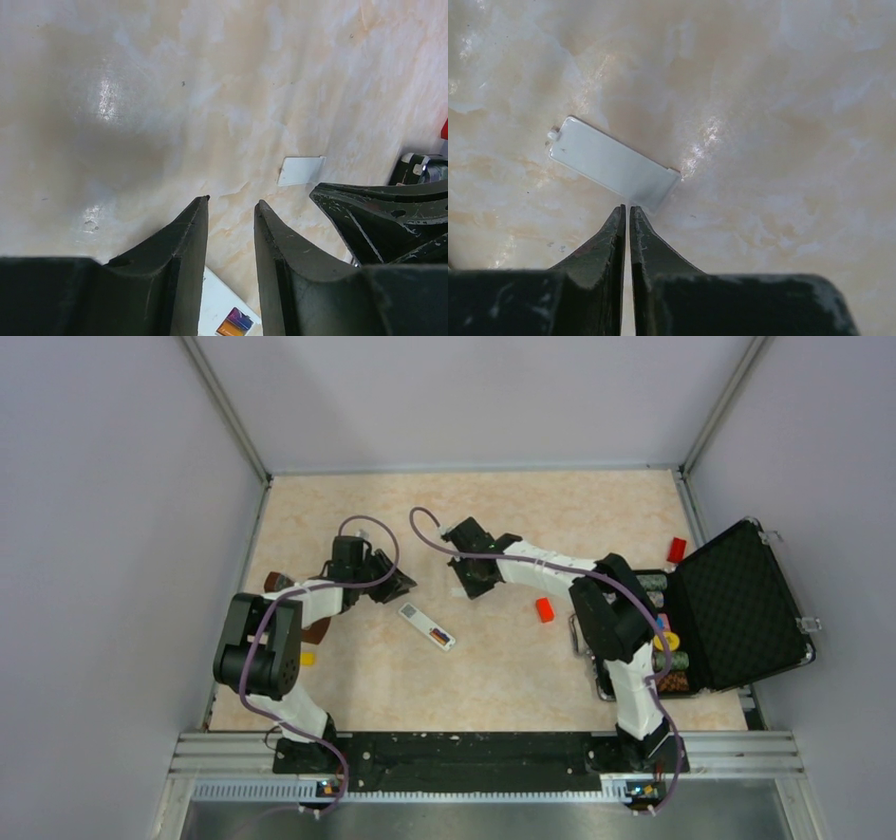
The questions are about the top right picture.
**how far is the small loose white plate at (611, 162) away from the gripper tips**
About 25 mm

